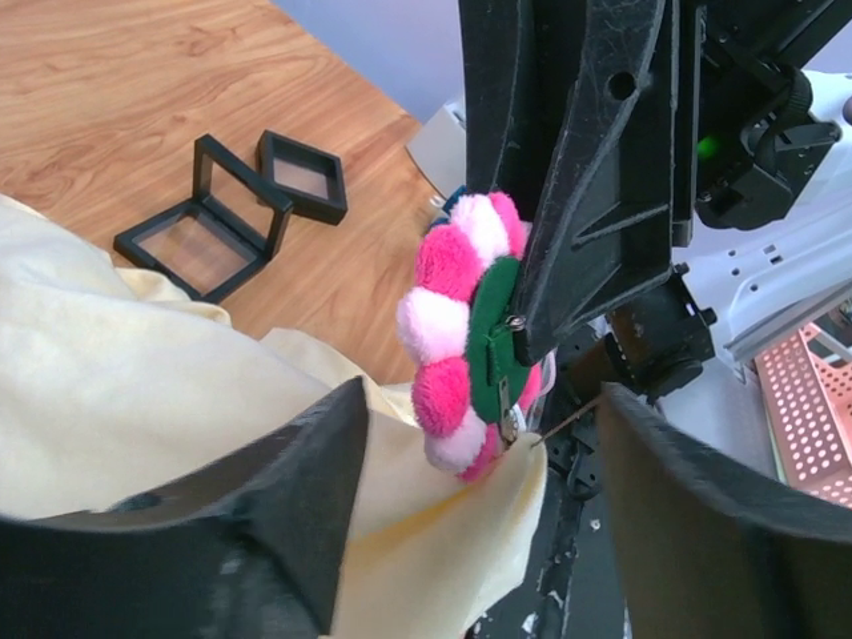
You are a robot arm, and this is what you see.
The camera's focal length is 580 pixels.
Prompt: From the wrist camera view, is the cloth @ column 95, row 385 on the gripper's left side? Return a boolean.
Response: True

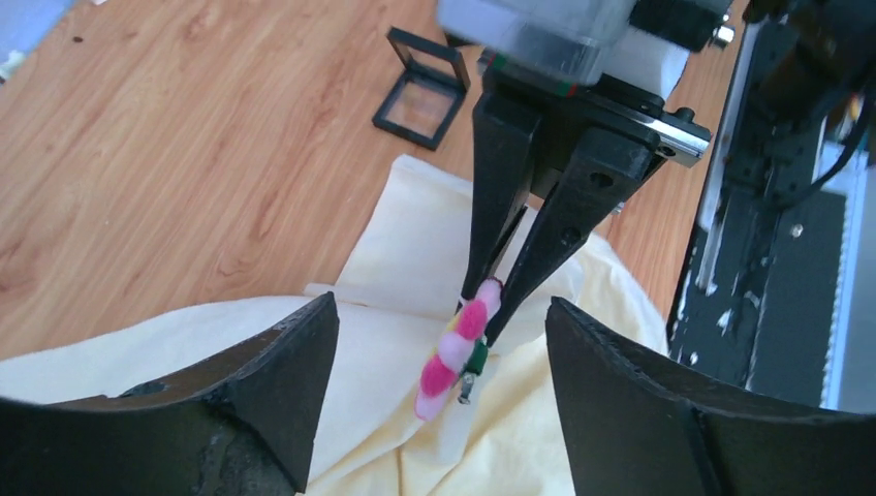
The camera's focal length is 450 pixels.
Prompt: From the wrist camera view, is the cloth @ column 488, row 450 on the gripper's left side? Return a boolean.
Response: False

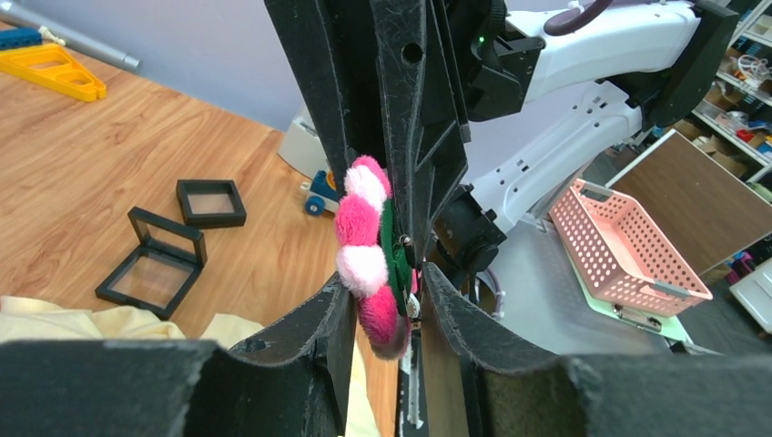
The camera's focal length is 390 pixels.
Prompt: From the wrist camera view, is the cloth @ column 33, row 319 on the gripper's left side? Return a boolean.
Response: True

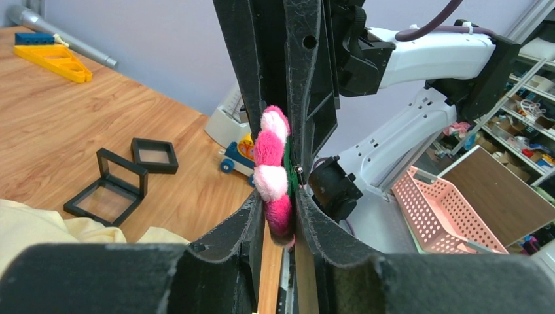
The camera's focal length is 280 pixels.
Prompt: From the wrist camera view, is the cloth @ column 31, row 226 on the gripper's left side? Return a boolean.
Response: True

